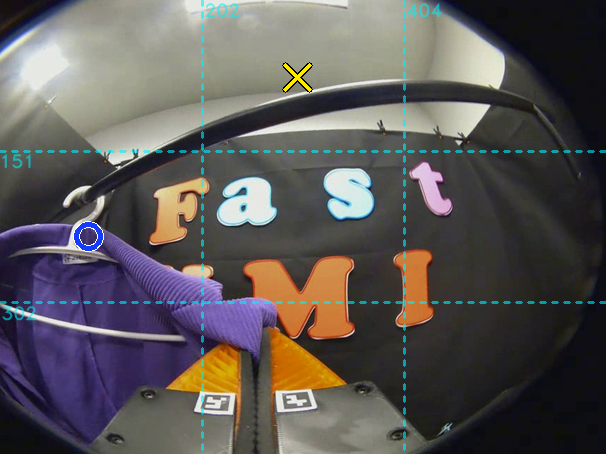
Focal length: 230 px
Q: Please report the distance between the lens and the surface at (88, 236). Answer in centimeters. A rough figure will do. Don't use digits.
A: Eighteen centimetres.
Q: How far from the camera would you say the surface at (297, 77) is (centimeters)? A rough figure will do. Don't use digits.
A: One hundred seventy-seven centimetres.
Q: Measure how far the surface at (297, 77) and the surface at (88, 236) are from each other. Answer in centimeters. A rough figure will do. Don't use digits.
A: Two hundred thirty-two centimetres.
